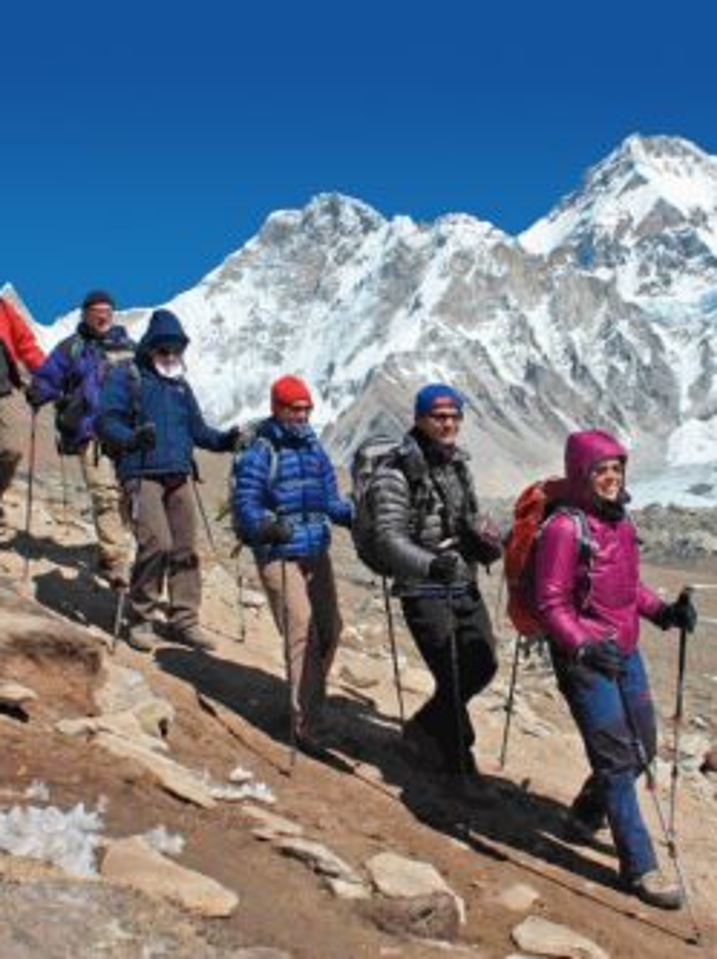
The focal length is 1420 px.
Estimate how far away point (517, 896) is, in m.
7.836
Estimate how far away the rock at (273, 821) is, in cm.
786.9
